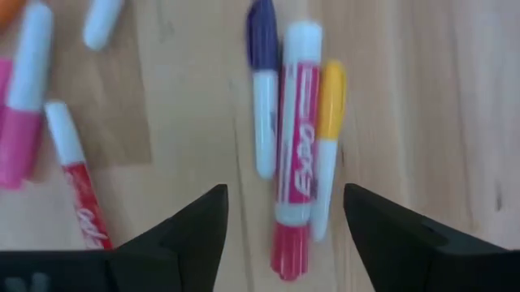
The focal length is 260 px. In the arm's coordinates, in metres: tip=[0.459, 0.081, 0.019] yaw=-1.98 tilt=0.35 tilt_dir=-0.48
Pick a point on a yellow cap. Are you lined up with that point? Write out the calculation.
Yellow cap: pixel (327, 139)
Going straight down, the gripper lands at: (283, 187)
Offset right in the picture: about 0.021 m
Offset up in the picture: about 0.022 m
Picture right, in the arm's axes = (cos(yaw), sin(yaw)) = (cos(-1.98), sin(-1.98)) = (-0.398, -0.917)
Picture up, in the arm's axes = (-sin(yaw), cos(yaw)) = (0.917, -0.398)
Move = offset right * picture right + offset up * picture up = 0.021 * (-0.398, -0.917) + 0.022 * (0.917, -0.398) = (0.012, -0.028) m
Goal = tip + move = (0.459, 0.081) + (0.012, -0.028) = (0.471, 0.053) m
Distance to move = sqrt(0.012^2 + (-0.028)^2) = 0.030 m
Lined up (within 0.02 m)? 0.030 >= 0.02, so no
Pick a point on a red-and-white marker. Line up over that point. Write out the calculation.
Red-and-white marker: pixel (294, 162)
Going straight down, the gripper lands at: (283, 187)
Offset right in the picture: about 0.005 m
Offset up in the picture: about 0.011 m
Picture right, in the arm's axes = (cos(yaw), sin(yaw)) = (cos(-1.98), sin(-1.98)) = (-0.398, -0.917)
Picture up, in the arm's axes = (-sin(yaw), cos(yaw)) = (0.917, -0.398)
Move = offset right * picture right + offset up * picture up = 0.005 * (-0.398, -0.917) + 0.011 * (0.917, -0.398) = (0.008, -0.009) m
Goal = tip + move = (0.459, 0.081) + (0.008, -0.009) = (0.467, 0.072) m
Distance to move = sqrt(0.008^2 + (-0.009)^2) = 0.012 m
Lined up already (within 0.02 m)? 0.012 < 0.02, so yes
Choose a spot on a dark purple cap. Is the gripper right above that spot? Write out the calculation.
Dark purple cap: pixel (262, 39)
Going straight down, the gripper lands at: (283, 187)
Offset right in the picture: about -0.010 m
Offset up in the picture: about 0.070 m
Picture right, in the arm's axes = (cos(yaw), sin(yaw)) = (cos(-1.98), sin(-1.98)) = (-0.398, -0.917)
Picture up, in the arm's axes = (-sin(yaw), cos(yaw)) = (0.917, -0.398)
Move = offset right * picture right + offset up * picture up = -0.010 * (-0.398, -0.917) + 0.070 * (0.917, -0.398) = (0.068, -0.019) m
Goal = tip + move = (0.459, 0.081) + (0.068, -0.019) = (0.527, 0.062) m
Distance to move = sqrt(0.068^2 + (-0.019)^2) = 0.071 m
Lined up (within 0.02 m)? 0.071 >= 0.02, so no
